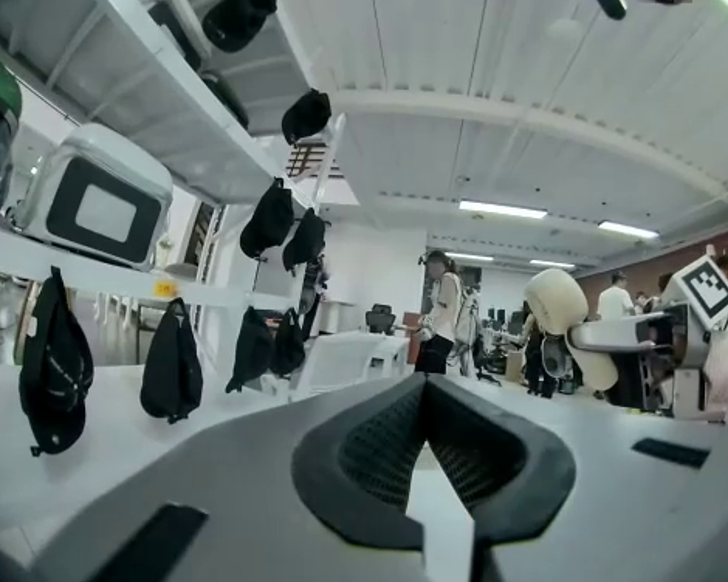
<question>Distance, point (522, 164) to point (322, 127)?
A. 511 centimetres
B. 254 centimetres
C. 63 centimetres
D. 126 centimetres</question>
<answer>B. 254 centimetres</answer>
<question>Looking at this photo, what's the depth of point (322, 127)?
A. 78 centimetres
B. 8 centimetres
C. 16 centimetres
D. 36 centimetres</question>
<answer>A. 78 centimetres</answer>
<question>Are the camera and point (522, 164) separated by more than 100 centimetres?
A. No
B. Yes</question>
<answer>B. Yes</answer>
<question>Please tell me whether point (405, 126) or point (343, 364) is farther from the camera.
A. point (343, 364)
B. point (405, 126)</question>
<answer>B. point (405, 126)</answer>
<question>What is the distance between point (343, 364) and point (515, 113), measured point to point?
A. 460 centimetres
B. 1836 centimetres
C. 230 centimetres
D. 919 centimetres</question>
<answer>C. 230 centimetres</answer>
